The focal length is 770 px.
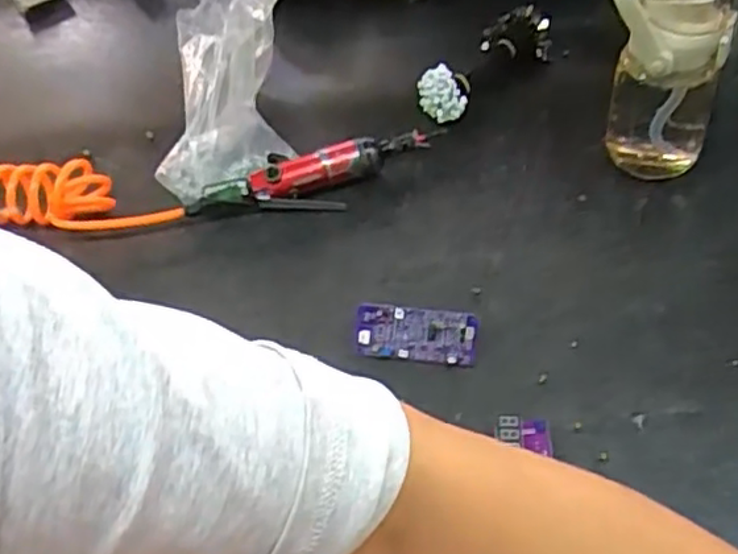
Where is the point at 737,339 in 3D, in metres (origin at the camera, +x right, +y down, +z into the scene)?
(0.331, 0.056, 0.667)

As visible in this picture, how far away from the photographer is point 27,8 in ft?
3.55

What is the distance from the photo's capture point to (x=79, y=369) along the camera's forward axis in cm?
21.4

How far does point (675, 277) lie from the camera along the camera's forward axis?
0.72m

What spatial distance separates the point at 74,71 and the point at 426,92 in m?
0.49

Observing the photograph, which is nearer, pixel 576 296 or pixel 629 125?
pixel 576 296

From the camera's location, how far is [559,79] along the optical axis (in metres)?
0.96

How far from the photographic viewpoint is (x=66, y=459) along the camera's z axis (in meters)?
0.21

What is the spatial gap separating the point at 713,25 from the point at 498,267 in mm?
291

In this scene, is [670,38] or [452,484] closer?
[452,484]

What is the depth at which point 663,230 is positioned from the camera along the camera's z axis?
756 mm

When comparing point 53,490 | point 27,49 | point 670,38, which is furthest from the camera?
point 27,49

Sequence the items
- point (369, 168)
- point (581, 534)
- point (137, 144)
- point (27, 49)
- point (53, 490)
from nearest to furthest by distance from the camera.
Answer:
1. point (53, 490)
2. point (581, 534)
3. point (369, 168)
4. point (137, 144)
5. point (27, 49)

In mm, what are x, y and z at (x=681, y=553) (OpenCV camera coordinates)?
(124, 109, 292)

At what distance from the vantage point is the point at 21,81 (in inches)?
42.67

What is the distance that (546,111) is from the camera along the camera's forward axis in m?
0.93

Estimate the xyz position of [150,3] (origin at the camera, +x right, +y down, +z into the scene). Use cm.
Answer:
(-29.8, -37.6, 110.9)

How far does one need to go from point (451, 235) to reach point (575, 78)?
31.0 centimetres

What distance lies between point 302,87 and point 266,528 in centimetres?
79.5

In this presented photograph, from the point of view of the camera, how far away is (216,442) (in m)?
0.24

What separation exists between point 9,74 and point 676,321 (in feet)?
3.00

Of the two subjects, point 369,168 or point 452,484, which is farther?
point 369,168

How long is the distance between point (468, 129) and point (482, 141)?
0.88 inches
